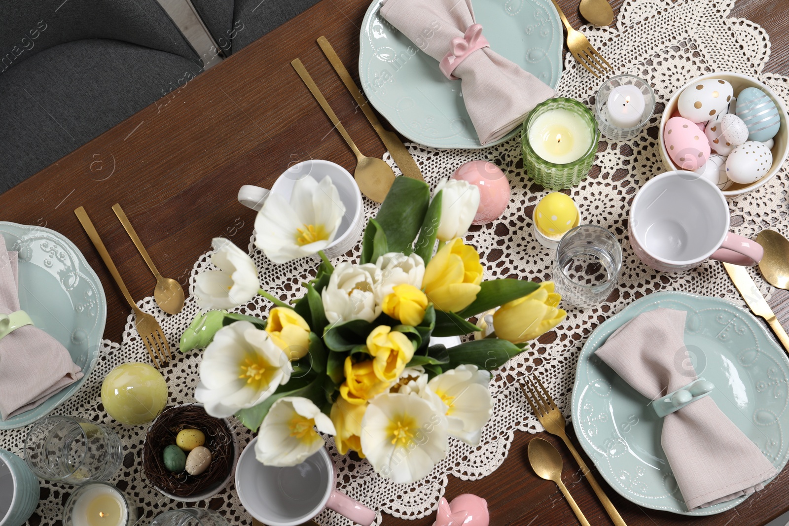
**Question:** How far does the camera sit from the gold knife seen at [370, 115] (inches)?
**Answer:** 36.2 in

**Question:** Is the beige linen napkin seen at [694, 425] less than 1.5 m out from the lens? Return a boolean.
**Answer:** True

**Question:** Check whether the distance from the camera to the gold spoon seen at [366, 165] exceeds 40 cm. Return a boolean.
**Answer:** True

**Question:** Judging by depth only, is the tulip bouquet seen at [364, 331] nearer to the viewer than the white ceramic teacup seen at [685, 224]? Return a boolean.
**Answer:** True

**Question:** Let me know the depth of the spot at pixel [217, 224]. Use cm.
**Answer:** 91.4 cm

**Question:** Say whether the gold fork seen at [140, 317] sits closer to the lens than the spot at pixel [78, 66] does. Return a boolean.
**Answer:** True

